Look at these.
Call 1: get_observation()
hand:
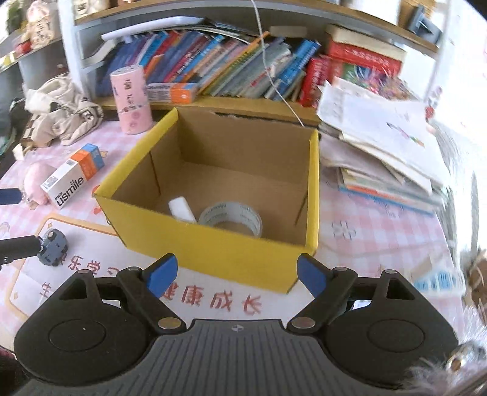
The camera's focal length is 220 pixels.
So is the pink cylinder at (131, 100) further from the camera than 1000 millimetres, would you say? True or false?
false
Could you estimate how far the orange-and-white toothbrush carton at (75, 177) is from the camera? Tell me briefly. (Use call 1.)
Its depth is about 370 millimetres.
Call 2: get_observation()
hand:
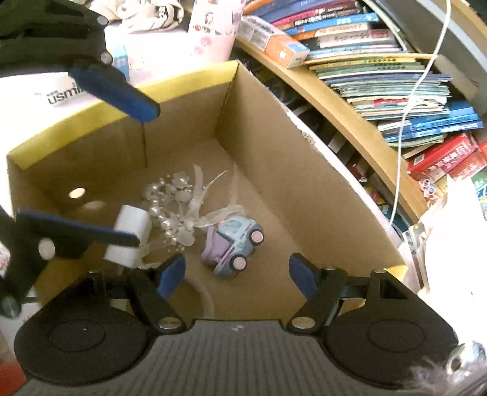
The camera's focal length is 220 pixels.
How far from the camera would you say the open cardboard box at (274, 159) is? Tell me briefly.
Looks like 214 millimetres.
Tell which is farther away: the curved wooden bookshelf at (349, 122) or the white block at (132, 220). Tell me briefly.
The curved wooden bookshelf, it's more distant.
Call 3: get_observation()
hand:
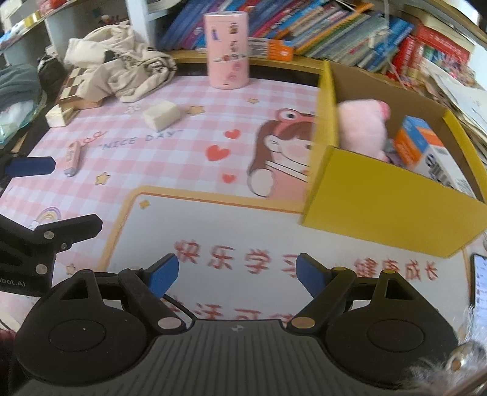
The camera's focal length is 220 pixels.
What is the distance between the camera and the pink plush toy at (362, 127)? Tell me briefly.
Close to 196 millimetres.
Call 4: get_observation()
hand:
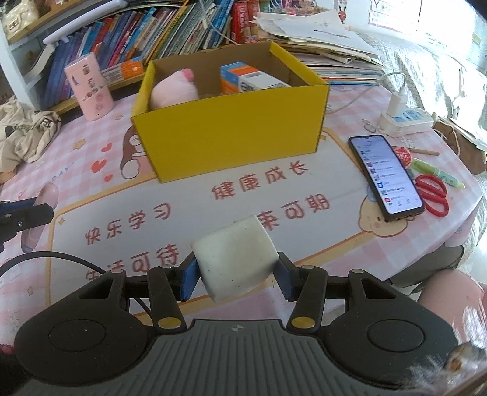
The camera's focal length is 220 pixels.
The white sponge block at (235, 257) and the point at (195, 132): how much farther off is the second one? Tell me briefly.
131 millimetres.
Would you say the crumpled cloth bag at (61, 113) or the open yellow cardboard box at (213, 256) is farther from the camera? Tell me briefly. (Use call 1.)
The crumpled cloth bag lies farther out.
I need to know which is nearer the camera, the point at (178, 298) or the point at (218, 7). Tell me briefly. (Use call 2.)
The point at (178, 298).
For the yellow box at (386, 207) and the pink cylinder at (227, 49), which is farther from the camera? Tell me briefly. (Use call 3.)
That's the pink cylinder.
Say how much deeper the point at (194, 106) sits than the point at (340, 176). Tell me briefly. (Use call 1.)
By about 122 millimetres.
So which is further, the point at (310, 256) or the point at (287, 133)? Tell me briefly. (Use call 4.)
It would be the point at (287, 133).
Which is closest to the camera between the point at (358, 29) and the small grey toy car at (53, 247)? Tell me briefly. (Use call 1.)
Going with the small grey toy car at (53, 247).
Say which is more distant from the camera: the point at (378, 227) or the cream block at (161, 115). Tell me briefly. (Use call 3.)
The cream block at (161, 115) is deeper.
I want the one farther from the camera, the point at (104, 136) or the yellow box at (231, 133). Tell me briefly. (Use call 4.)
The point at (104, 136) is the more distant one.
